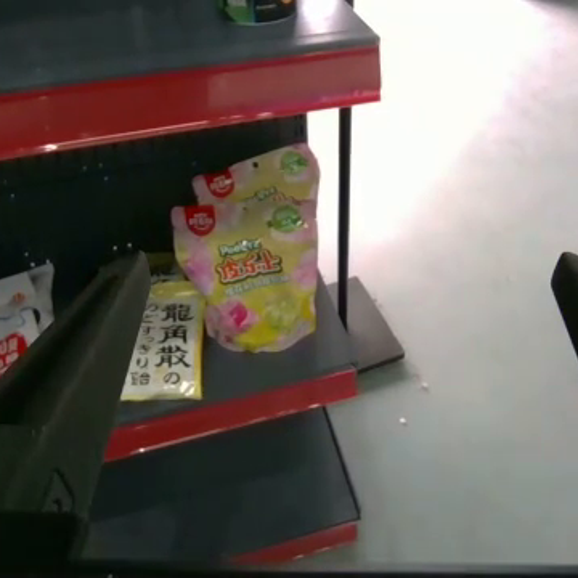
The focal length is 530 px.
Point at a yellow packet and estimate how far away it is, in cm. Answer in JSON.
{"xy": [243, 243], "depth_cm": 62.5}
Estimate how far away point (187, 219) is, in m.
0.62
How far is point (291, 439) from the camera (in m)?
1.09
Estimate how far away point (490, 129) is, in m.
2.08
